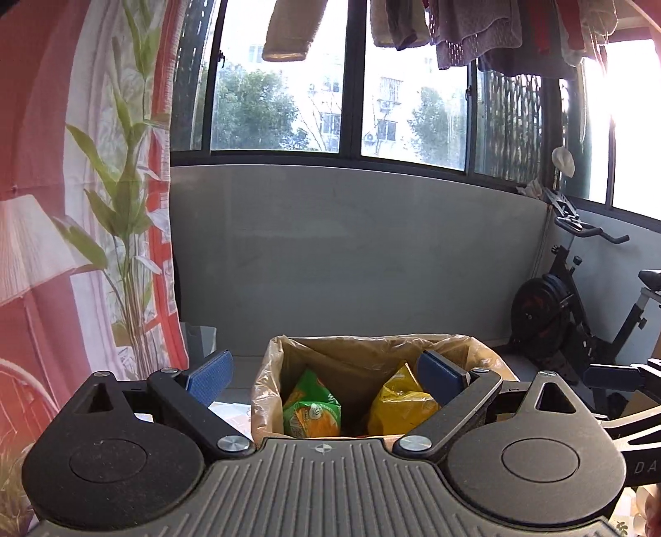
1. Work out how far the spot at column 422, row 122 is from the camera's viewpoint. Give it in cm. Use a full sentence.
The z-distance from the camera to the spot at column 422, row 122 is 150.4 centimeters.
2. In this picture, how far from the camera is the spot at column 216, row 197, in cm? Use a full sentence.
In camera coordinates, the spot at column 216, row 197 has a depth of 132.8 centimeters.
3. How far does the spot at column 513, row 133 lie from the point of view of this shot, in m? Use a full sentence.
The range from the camera to the spot at column 513, row 133 is 1.608 meters.
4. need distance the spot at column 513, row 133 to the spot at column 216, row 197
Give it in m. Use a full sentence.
The spot at column 513, row 133 and the spot at column 216, row 197 sit about 1.878 meters from each other.
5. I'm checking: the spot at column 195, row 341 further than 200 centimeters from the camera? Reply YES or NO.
NO
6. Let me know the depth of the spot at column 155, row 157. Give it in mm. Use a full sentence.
Along the camera's viewing axis, the spot at column 155, row 157 is 587 millimeters out.
